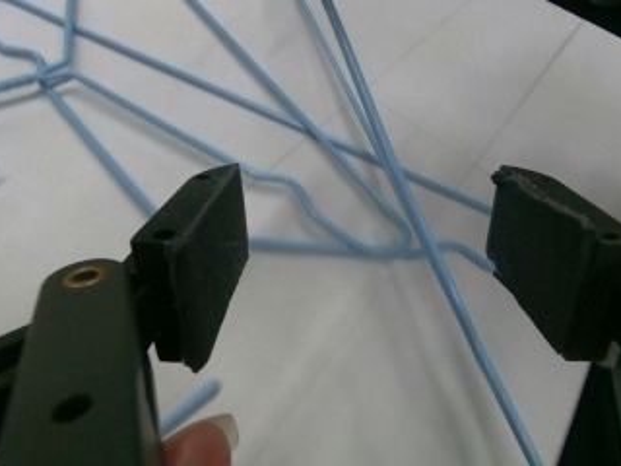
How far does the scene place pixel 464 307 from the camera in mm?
213

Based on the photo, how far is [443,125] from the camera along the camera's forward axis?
28.3 centimetres

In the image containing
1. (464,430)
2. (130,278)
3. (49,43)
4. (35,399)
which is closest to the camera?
(35,399)

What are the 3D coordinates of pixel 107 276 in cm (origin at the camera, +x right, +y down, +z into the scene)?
(-3.6, 0.8, 7.6)

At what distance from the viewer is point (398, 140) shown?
0.270 m

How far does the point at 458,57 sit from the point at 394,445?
0.287 metres

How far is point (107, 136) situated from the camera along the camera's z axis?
240mm

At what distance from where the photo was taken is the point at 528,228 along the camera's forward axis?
91 mm

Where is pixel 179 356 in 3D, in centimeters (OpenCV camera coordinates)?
(-2.5, 2.4, 8.3)

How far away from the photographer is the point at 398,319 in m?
0.207

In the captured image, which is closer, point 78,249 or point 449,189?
point 78,249

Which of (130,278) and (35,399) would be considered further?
(130,278)

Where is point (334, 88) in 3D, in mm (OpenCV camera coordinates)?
(17, -99, 288)

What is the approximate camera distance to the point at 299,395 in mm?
183

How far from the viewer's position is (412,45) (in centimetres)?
32.5

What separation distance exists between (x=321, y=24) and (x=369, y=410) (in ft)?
0.910

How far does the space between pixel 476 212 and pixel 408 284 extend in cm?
7.1

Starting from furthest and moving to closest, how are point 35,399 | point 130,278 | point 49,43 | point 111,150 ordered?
1. point 49,43
2. point 111,150
3. point 130,278
4. point 35,399

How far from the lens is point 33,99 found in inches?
9.72

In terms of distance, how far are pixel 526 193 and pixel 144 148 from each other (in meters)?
0.208

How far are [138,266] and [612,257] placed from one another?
0.280 feet

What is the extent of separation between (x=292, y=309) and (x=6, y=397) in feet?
0.460
